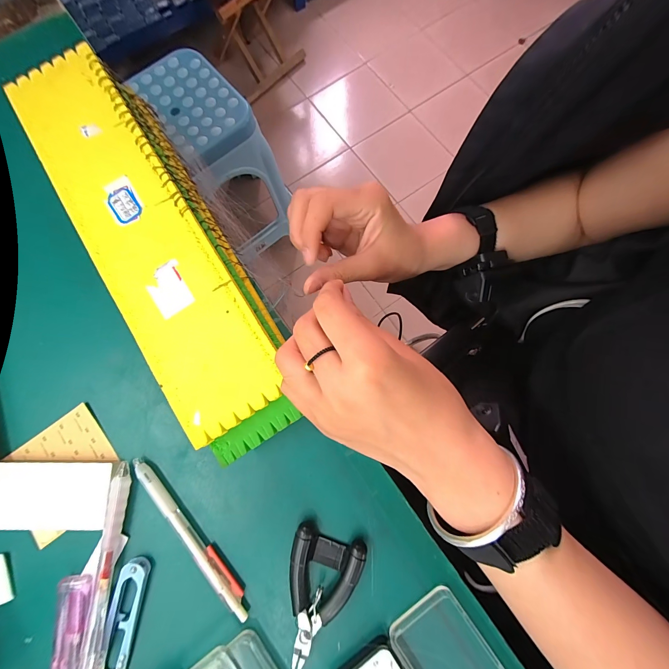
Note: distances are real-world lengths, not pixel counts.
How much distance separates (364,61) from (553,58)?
5.223 feet

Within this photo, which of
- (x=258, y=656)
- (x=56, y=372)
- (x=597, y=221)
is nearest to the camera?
(x=258, y=656)

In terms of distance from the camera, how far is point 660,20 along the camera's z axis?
0.467ft

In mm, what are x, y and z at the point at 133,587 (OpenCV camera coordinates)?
(-148, 187, 213)

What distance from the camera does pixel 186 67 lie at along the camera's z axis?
69.1 centimetres

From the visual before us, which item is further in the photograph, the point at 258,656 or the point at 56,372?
the point at 56,372

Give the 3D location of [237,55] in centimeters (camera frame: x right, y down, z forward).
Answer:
(-42.9, -122.1, 131.4)

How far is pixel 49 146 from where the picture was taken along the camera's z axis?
238 millimetres

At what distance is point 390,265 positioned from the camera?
25.0cm

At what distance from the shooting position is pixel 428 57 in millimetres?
1378

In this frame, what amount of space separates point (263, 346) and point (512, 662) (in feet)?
0.941

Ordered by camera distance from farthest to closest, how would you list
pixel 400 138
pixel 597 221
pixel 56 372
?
pixel 400 138, pixel 597 221, pixel 56 372

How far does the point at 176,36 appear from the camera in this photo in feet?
3.877

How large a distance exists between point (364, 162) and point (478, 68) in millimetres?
727

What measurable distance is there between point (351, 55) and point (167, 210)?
5.395ft

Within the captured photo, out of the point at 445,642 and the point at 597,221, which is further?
the point at 597,221

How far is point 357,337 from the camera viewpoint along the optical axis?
154 millimetres

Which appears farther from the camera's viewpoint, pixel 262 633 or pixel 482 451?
pixel 262 633

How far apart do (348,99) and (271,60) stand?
41.1 cm

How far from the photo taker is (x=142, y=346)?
20.7 centimetres

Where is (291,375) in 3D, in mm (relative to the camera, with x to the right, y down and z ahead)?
(-26, 25, 175)

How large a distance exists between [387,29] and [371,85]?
34.9 centimetres

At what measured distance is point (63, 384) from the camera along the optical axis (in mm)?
249
